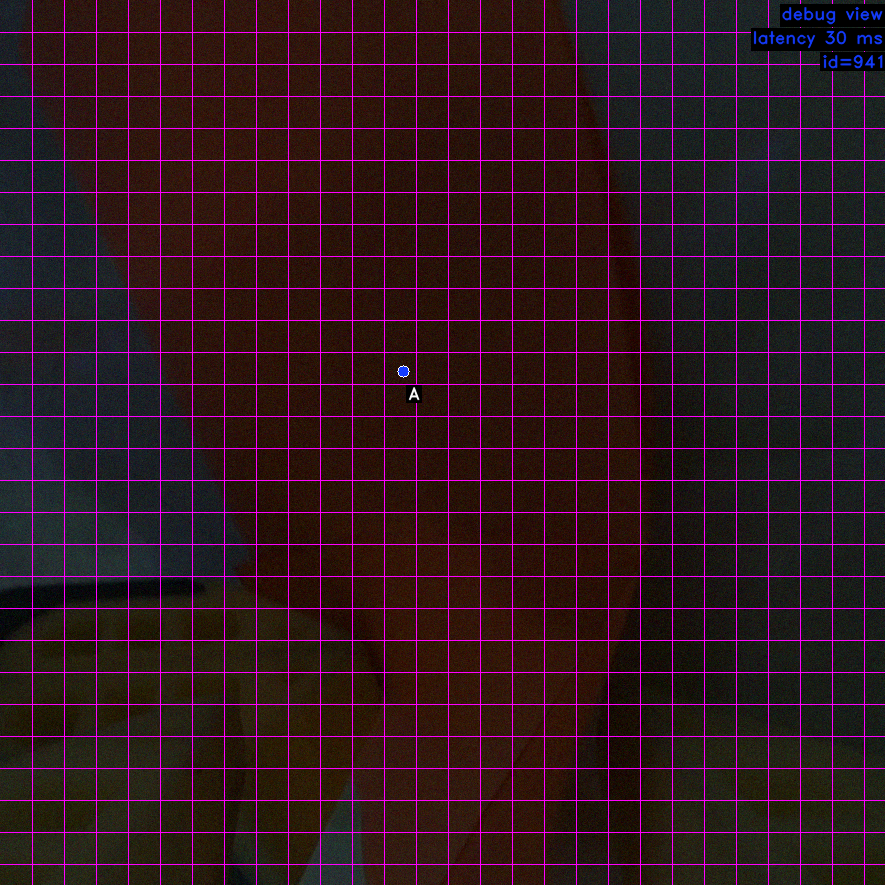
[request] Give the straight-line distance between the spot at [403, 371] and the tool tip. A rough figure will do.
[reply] 5 centimeters from the fingertips.
